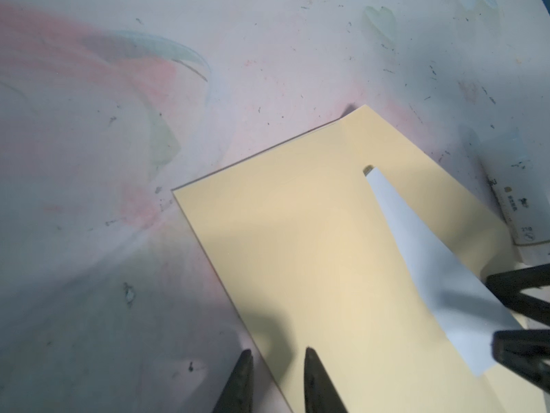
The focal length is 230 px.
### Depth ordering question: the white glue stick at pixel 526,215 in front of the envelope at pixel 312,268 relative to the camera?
no

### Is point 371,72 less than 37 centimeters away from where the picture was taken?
yes

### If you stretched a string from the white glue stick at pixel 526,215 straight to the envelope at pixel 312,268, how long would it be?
About 178 millimeters apart.

